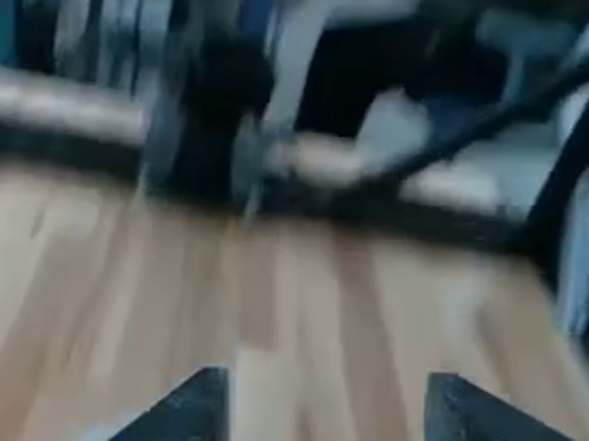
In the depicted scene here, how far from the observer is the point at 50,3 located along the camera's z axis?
231.1 centimetres

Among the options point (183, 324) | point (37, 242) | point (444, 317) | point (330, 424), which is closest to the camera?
point (330, 424)

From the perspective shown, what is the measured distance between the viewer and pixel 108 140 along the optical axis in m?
0.746

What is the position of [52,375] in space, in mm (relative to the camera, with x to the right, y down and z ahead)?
(-166, 107, 462)

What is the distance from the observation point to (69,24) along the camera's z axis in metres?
2.449

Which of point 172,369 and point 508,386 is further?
point 508,386

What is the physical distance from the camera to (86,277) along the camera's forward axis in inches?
21.92

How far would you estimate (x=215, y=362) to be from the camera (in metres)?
0.511

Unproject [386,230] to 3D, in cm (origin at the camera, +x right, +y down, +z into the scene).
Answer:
(9.8, 1.2, 74.8)

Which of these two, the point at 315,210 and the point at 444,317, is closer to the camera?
the point at 444,317

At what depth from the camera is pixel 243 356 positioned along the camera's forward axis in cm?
52.4

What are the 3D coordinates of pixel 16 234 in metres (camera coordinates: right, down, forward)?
(-0.235, 0.012, 0.580)

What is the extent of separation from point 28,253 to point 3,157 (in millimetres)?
167

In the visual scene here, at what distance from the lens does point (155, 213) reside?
0.660 metres

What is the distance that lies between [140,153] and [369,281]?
0.281 m

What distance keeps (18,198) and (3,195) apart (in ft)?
0.043

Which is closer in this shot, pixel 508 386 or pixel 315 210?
pixel 508 386

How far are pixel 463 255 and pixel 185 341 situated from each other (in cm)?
34.7

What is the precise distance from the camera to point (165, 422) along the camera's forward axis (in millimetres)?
83

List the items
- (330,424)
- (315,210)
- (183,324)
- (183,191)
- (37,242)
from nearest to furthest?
(330,424), (183,324), (37,242), (183,191), (315,210)

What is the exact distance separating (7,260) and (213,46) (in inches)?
9.90

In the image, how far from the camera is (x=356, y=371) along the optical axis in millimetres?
541

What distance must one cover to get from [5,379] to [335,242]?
35.0cm
